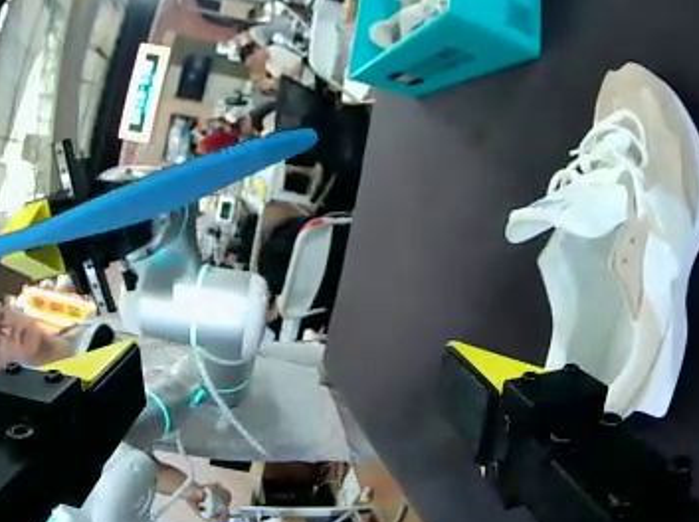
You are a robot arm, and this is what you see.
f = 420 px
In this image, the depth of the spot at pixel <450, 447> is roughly 51.6 cm.
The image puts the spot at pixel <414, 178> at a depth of 73.4 cm.
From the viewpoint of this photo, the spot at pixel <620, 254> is 22.0 cm away.
